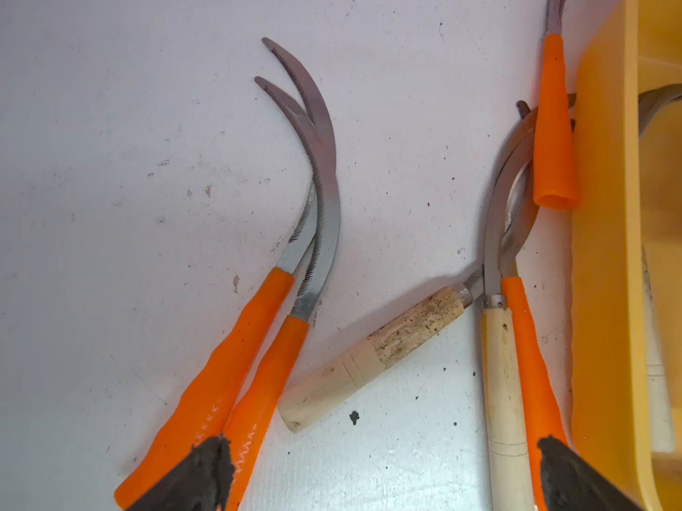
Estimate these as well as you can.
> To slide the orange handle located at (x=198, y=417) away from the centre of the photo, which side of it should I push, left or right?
right
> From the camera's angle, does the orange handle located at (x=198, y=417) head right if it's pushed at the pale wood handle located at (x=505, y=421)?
yes
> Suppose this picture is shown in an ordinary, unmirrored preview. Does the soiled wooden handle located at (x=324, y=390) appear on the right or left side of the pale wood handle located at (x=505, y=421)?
left
